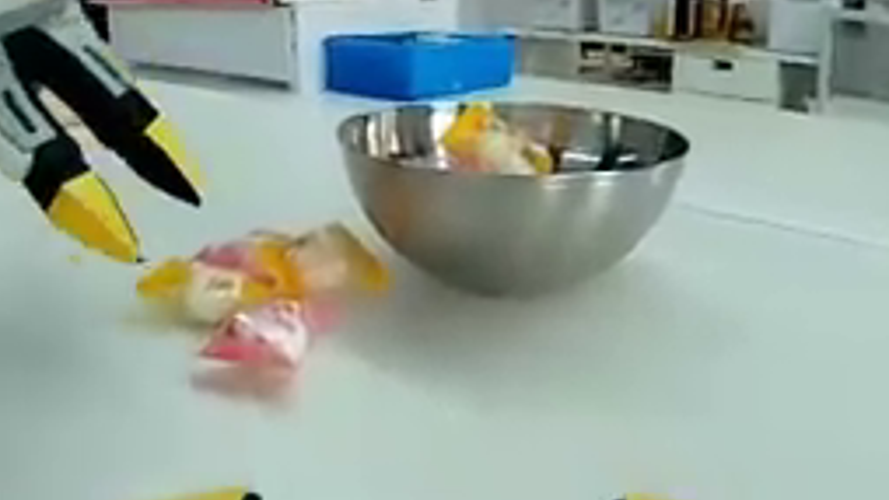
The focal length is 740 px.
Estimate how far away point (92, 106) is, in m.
0.344
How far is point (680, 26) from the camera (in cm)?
269.2
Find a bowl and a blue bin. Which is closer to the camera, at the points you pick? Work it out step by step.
Bowl: at (491, 232), depth ~ 34.4 cm
Blue bin: at (365, 64), depth ~ 112.1 cm
Comparison: 34.4 < 112.1
Closer: bowl
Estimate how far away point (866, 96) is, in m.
2.152
